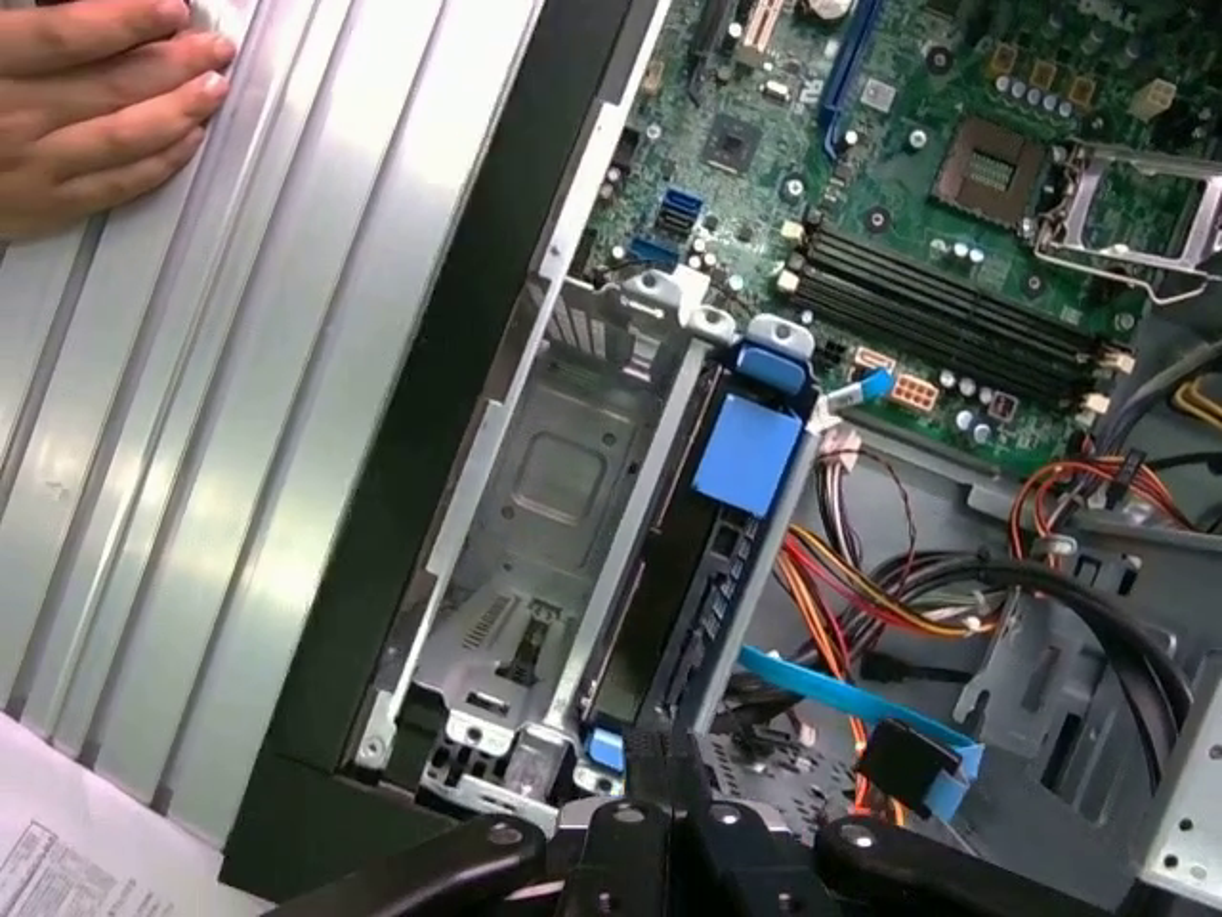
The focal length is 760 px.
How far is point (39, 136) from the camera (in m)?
0.302
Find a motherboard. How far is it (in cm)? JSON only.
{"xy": [850, 161], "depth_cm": 33.0}
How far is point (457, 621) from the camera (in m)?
0.263
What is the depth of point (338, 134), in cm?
34.8
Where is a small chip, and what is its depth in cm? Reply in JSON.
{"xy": [732, 144], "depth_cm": 32.7}
